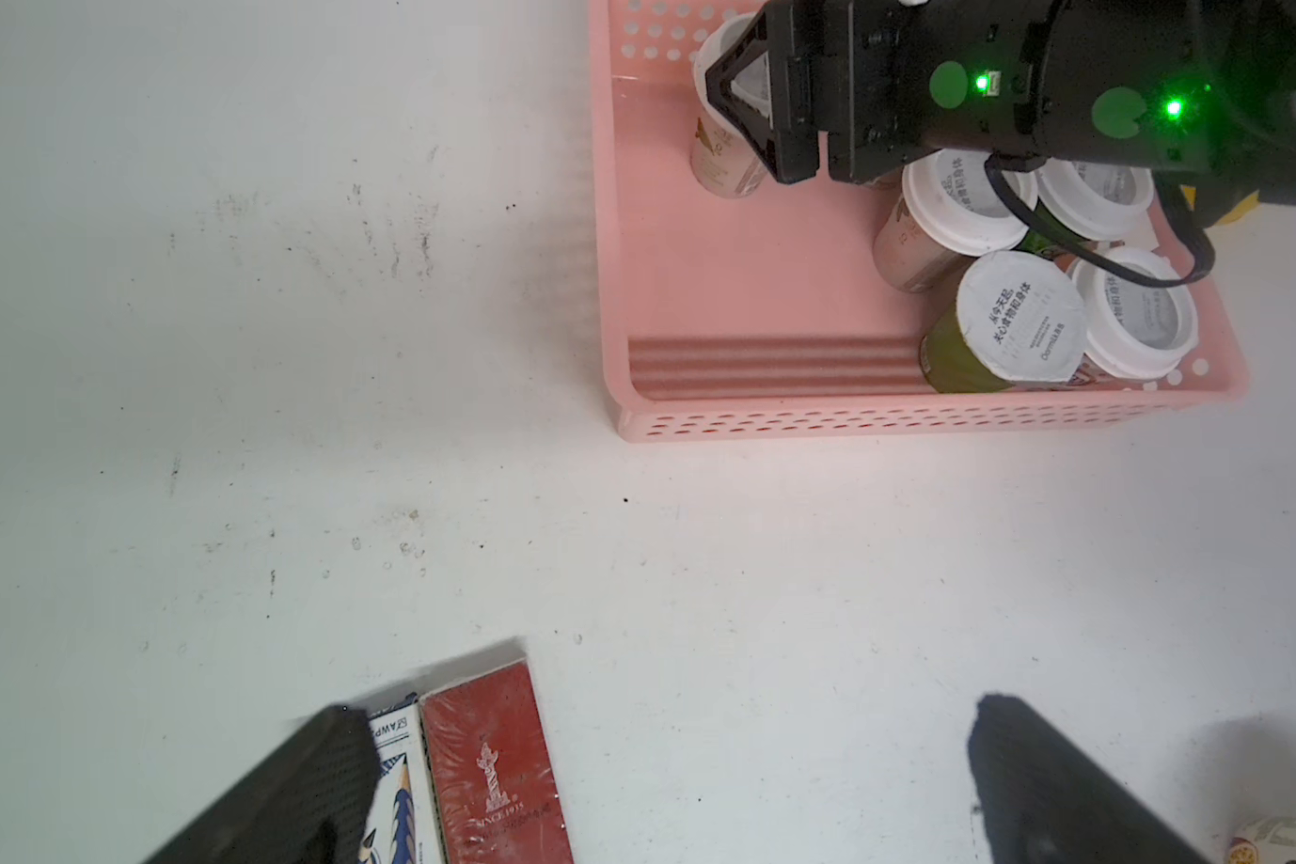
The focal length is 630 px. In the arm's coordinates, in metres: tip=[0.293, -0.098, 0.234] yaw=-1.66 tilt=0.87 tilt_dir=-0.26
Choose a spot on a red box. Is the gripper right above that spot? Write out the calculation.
Red box: at (484, 734)
Where the gripper would land: (584, 674)
Offset right in the image ≈ -0.041 m
Offset up in the image ≈ -0.021 m
Image right, in the arm's axes = (cos(yaw), sin(yaw)) = (cos(-1.66), sin(-1.66)) = (-0.089, -0.996)
Image up, in the arm's axes = (-sin(yaw), cos(yaw)) = (0.996, -0.089)
Move = offset right * image right + offset up * image up = -0.041 * (-0.089, -0.996) + (-0.021) * (0.996, -0.089) = (-0.017, 0.043) m
Target = tip + move = (0.293, -0.098) + (-0.017, 0.043) = (0.276, -0.055) m
Distance to move = sqrt((-0.017)^2 + 0.043^2) = 0.046 m
Lined up (within 0.02 m)? 0.046 >= 0.02, so no
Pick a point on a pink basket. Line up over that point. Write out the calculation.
Pink basket: at (760, 335)
Where the gripper would land: (584, 674)
Offset right in the image ≈ 0.094 m
Offset up in the image ≈ 0.172 m
Image right, in the arm's axes = (cos(yaw), sin(yaw)) = (cos(-1.66), sin(-1.66)) = (-0.089, -0.996)
Image up, in the arm's axes = (-sin(yaw), cos(yaw)) = (0.996, -0.089)
Move = offset right * image right + offset up * image up = 0.094 * (-0.089, -0.996) + 0.172 * (0.996, -0.089) = (0.163, -0.109) m
Target = tip + move = (0.293, -0.098) + (0.163, -0.109) = (0.456, -0.207) m
Distance to move = sqrt(0.163^2 + (-0.109)^2) = 0.196 m
Lined up to begin with (within 0.02 m)? 0.196 >= 0.02, so no
